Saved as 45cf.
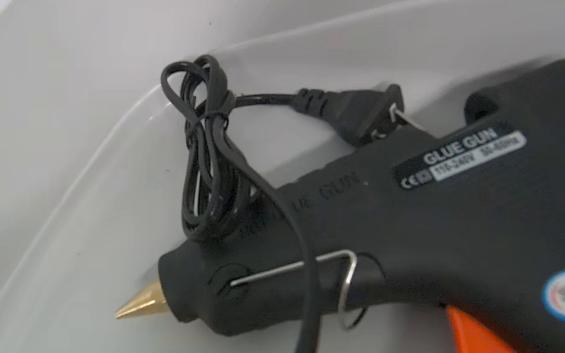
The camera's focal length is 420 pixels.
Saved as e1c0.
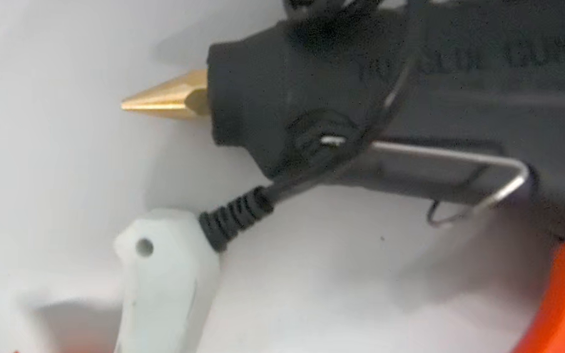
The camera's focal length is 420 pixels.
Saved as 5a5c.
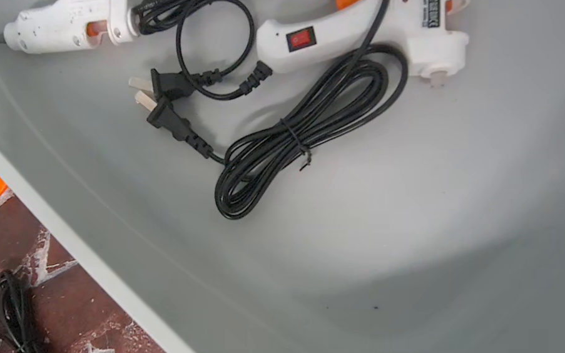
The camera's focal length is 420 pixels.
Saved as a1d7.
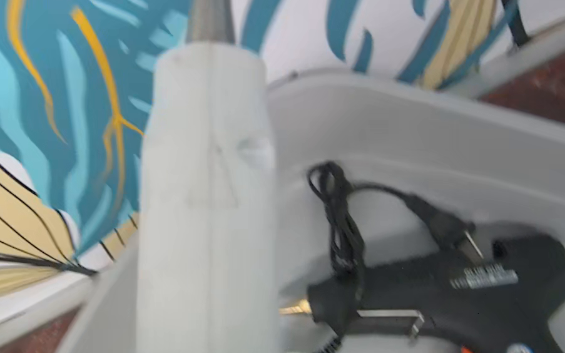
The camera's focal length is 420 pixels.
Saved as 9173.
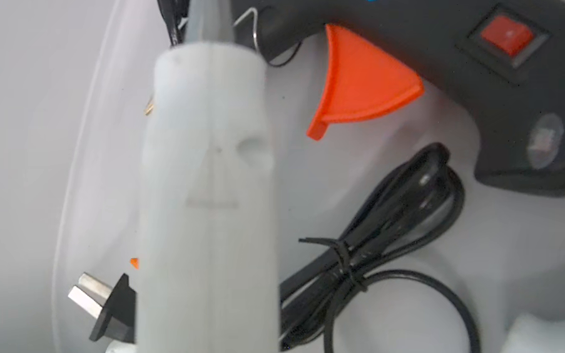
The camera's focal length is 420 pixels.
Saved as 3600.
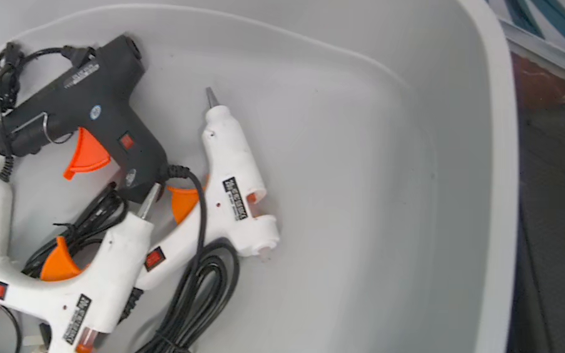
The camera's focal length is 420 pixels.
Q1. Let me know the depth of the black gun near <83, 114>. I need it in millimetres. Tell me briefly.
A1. 311 millimeters or so.

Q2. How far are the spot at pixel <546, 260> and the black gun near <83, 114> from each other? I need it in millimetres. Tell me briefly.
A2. 297 millimeters

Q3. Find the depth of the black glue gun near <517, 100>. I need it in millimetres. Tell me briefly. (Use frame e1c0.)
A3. About 96 millimeters from the camera.

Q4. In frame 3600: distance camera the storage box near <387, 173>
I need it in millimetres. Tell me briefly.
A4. Around 291 millimeters.

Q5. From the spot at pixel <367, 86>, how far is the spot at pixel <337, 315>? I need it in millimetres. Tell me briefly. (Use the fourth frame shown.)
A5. Somewhere around 139 millimeters.

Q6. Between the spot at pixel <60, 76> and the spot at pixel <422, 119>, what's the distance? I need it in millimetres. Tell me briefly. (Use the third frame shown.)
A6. It's about 241 millimeters.

